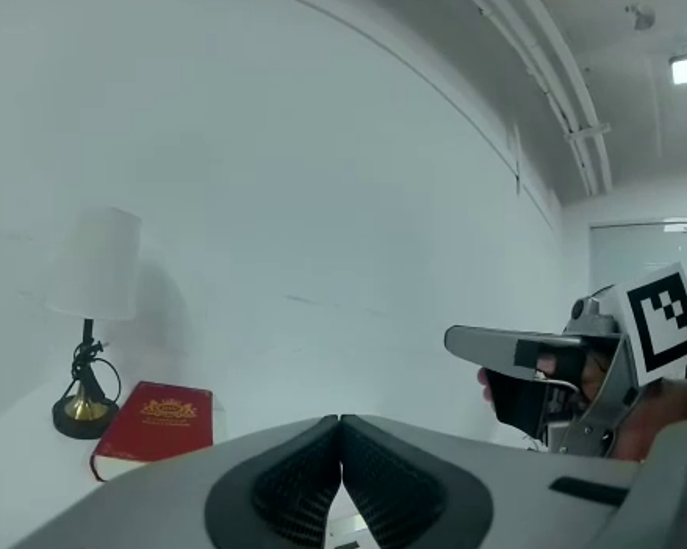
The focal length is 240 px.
Input: What depth would a depth sensor at the camera report for the spot at pixel 373,260? Give it in cm.
Output: 72.3 cm
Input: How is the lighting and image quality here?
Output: Dim, slightly hazy, with a cool tint
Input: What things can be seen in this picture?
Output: Lamp, red book, grippers, hand, marker, wall, pipes
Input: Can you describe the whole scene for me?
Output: A gripper with dark, textured fingers points into a pale room with plain walls and pipes running along the ceiling. Some objects sit on a white surface to the left. On the right, a hand holds another gripper-like device with a black and white square marker on it.
Input: What distance separates the wall at 299,144 from the camera? Give it in cm.
Output: 62.3 cm
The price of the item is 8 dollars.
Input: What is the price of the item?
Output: 8 dollars
